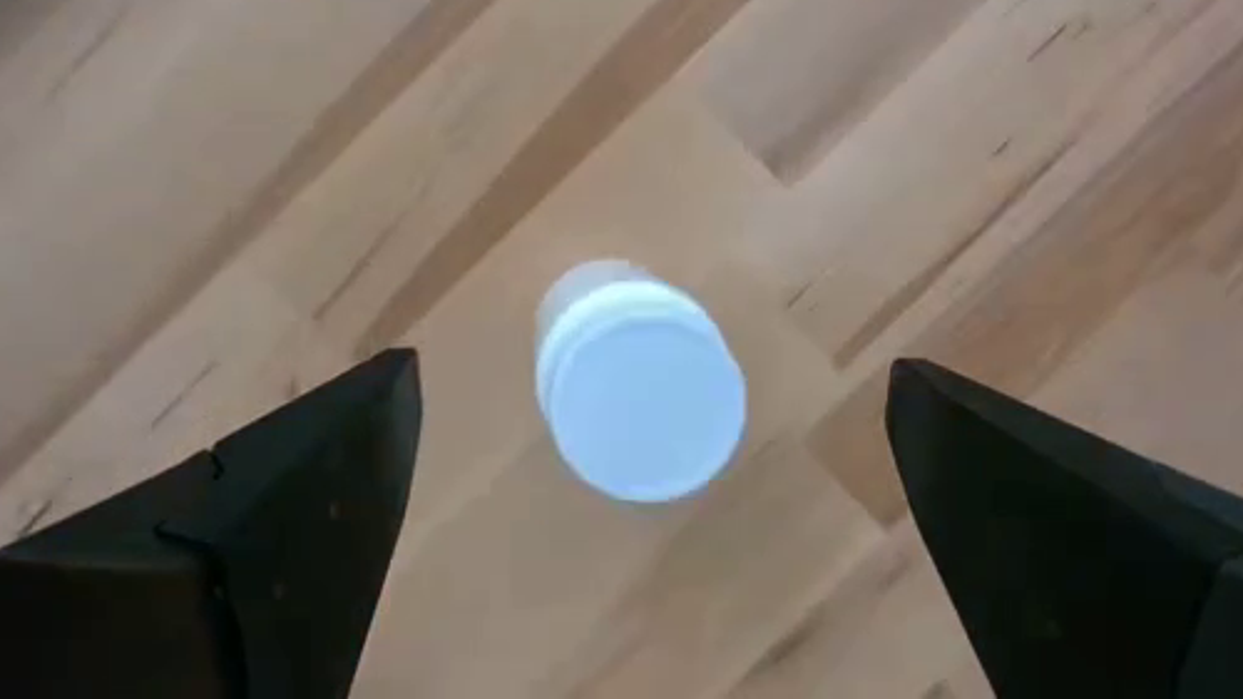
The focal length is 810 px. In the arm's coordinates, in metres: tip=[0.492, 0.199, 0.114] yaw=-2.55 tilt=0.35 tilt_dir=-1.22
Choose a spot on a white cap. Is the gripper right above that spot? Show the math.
White cap: pixel (642, 394)
Spot straight below the gripper: (636, 363)
Offset right in the picture ~ 0.001 m
Offset up in the picture ~ -0.006 m
Picture right, in the arm's axes = (cos(yaw), sin(yaw)) = (cos(-2.55), sin(-2.55)) = (-0.830, -0.558)
Picture up, in the arm's axes = (-sin(yaw), cos(yaw)) = (0.558, -0.830)
Move = offset right * picture right + offset up * picture up = 0.001 * (-0.830, -0.558) + (-0.006) * (0.558, -0.830) = (-0.004, 0.004) m
Target = tip + move = (0.492, 0.199) + (-0.004, 0.004) = (0.488, 0.203) m
Distance to move = sqrt((-0.004)**2 + 0.004**2) = 0.006 m
Lined up (within 0.02 m)? 0.006 < 0.02, so yes
